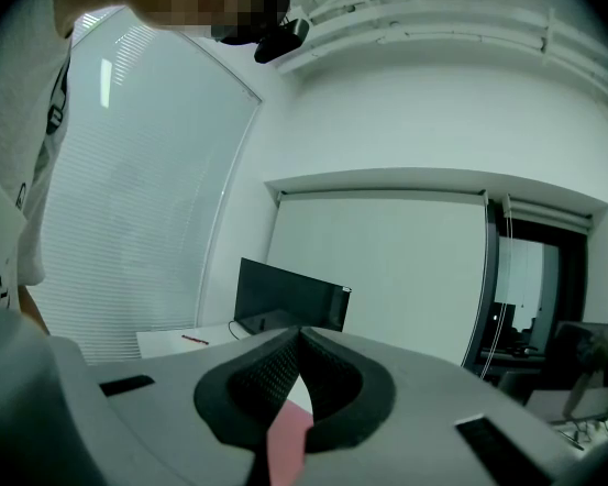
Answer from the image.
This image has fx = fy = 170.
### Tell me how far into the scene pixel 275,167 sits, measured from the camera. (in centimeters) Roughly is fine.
That's 119 cm.

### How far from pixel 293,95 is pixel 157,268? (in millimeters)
I get 1840 mm.

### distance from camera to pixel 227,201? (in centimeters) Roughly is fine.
Close to 100 cm.

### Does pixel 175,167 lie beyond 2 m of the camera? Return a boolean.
False

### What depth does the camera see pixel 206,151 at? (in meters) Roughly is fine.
About 0.84 m from the camera.

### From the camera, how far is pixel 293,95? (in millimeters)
1315 mm.

